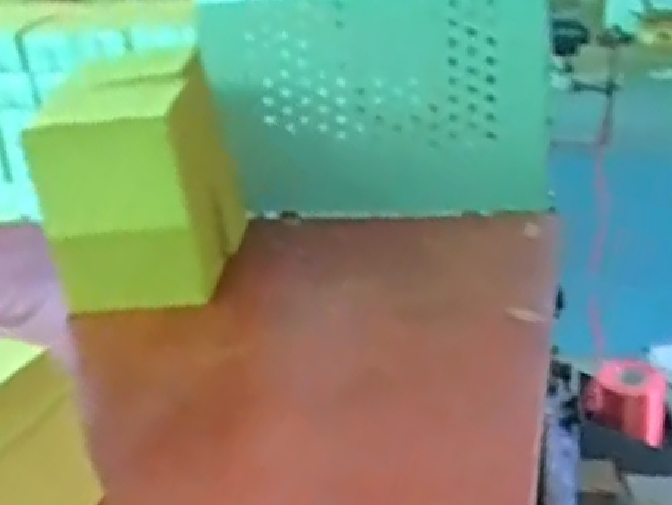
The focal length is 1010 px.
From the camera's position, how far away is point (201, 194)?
44.24 inches

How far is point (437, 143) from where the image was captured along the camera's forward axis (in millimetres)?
1329

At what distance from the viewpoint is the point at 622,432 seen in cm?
188.2

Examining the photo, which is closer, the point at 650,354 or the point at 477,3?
the point at 477,3

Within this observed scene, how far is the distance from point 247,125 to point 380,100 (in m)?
0.227

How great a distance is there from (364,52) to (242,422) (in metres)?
0.551

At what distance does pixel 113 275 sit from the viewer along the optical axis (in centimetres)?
111.4

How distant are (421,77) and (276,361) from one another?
0.461 meters

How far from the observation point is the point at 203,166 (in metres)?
1.123

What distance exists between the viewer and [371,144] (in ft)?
4.463

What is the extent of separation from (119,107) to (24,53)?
1651 mm

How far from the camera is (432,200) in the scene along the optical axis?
1.469 metres

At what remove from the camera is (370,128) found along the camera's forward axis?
132.7cm

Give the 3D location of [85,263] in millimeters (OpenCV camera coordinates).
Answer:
(-273, 12, 1110)

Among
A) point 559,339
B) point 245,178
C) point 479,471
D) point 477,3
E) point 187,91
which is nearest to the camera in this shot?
point 479,471

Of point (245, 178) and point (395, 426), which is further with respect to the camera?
point (245, 178)

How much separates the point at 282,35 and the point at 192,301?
37.8 centimetres

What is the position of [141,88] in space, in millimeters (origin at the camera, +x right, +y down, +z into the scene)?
(-203, -171, 1060)

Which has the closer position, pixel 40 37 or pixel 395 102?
pixel 395 102

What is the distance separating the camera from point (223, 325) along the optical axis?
1.058m

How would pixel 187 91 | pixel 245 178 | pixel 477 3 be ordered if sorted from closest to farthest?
pixel 187 91 → pixel 477 3 → pixel 245 178

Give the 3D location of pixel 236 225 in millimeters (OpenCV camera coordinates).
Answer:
(-118, -32, 1208)

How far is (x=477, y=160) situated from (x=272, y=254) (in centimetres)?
35.2
